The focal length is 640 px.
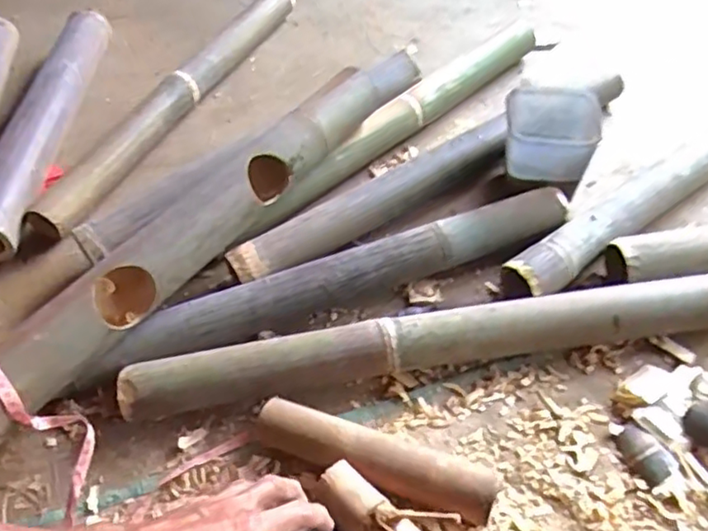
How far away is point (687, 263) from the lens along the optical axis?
699mm

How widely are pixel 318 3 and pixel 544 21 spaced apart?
0.384 m

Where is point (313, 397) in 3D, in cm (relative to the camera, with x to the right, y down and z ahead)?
(-4.4, 14.4, 69.4)

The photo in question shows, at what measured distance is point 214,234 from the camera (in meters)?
0.703

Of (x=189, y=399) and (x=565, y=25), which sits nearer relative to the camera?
(x=189, y=399)

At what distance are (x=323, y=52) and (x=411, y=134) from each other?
259mm

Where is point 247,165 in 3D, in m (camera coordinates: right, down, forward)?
(-0.124, -0.117, 0.746)

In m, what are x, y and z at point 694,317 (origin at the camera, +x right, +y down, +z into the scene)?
(0.355, 0.055, 0.666)

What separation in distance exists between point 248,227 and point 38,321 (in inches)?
9.67

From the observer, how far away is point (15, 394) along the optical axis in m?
0.591

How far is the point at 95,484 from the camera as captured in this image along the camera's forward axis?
644 millimetres

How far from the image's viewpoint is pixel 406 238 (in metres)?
0.746

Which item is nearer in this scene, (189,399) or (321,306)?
(189,399)

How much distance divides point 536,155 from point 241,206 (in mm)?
352

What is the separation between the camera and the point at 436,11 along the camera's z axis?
1088 millimetres

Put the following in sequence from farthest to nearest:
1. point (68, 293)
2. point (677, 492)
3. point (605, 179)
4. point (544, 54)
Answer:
point (544, 54)
point (605, 179)
point (68, 293)
point (677, 492)

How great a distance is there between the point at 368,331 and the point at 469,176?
0.291 meters

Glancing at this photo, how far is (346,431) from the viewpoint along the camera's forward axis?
60.4 centimetres

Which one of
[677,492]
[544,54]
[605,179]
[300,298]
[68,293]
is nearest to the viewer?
[677,492]

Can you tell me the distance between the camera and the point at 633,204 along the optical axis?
0.745m

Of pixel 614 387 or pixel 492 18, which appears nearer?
pixel 614 387

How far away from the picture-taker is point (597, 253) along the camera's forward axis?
73.0cm

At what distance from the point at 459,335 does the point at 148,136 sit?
0.573 m
